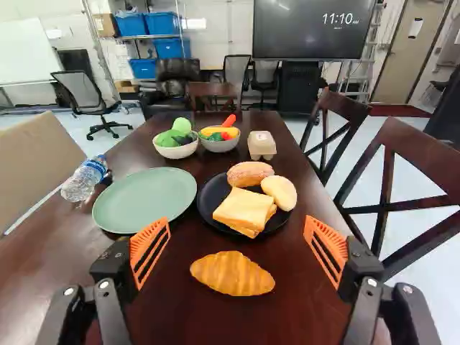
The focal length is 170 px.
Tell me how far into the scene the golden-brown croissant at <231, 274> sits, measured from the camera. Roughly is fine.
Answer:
Approximately 27 centimeters.
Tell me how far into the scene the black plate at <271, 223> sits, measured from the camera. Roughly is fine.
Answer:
Approximately 39 centimeters.
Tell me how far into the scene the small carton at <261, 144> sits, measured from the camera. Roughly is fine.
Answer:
Approximately 60 centimeters.
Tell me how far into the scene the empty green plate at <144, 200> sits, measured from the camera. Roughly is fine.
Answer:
Approximately 45 centimeters.
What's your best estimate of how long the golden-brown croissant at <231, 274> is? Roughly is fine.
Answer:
Approximately 13 centimeters.
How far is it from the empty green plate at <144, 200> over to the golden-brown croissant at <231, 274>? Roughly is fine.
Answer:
Approximately 31 centimeters.
